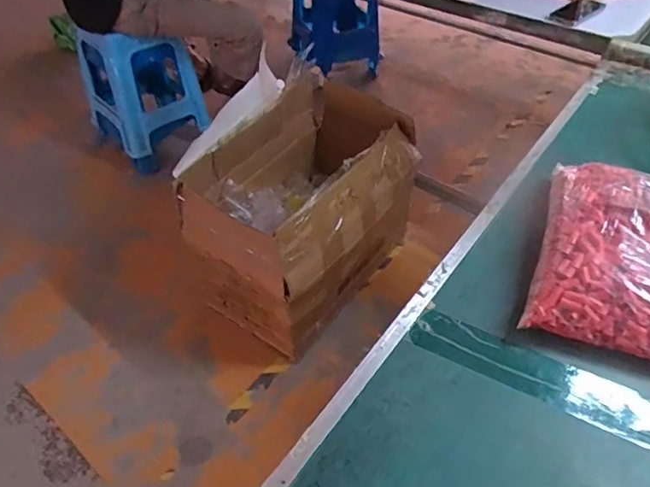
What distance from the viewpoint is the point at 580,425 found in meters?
0.530

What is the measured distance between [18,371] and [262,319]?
0.710 metres

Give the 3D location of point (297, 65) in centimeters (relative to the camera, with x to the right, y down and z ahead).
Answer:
(-8.4, -54.8, 155.0)

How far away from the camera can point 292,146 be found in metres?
1.619

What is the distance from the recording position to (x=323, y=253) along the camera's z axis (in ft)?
4.131

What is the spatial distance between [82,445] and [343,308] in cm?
79.0

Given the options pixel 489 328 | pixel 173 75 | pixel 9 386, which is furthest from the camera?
pixel 173 75

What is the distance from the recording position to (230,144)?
1.420 m

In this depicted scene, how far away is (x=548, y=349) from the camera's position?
1.964ft

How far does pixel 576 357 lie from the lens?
1.928ft

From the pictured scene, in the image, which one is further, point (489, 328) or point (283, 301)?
point (283, 301)

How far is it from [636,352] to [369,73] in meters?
2.256

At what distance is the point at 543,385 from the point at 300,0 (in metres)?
2.366

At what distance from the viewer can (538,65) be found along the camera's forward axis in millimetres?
2499

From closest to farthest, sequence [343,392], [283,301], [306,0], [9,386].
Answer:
[343,392]
[283,301]
[9,386]
[306,0]

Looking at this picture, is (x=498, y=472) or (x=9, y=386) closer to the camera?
(x=498, y=472)

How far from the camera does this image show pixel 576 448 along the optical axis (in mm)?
507

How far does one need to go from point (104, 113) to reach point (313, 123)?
96.1cm

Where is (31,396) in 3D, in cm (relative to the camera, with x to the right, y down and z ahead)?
(-81.0, 42.3, 138.4)

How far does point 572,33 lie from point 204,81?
1509 mm

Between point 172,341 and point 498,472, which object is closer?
point 498,472

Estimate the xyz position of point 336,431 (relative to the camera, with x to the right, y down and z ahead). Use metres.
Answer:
(0.013, 0.198, 0.530)

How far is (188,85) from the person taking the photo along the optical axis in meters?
2.078
